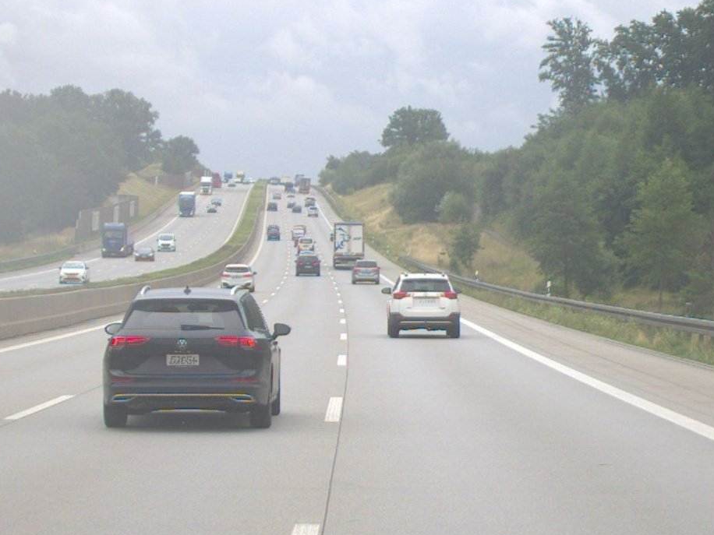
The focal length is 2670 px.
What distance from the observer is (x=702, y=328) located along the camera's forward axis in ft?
191

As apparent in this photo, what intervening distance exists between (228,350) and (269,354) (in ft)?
1.30

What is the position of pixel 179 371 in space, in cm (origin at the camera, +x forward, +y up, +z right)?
(2465, -96, -164)

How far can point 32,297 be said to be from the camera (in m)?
67.8

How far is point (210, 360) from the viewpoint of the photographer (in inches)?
970

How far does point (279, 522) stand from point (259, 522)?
121mm

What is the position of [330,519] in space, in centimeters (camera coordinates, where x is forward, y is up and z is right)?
(1708, -160, -17)

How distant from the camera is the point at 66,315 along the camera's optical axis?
7416 cm

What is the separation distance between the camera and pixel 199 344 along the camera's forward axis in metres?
24.7

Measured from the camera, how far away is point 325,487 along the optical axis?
1946cm

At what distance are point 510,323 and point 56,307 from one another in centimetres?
1406

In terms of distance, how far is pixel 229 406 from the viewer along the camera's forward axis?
24789 mm

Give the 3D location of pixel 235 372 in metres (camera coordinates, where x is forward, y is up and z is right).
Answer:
(24.74, -0.97, -1.13)

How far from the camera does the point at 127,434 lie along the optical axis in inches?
1016

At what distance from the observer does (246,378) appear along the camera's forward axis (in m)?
24.8
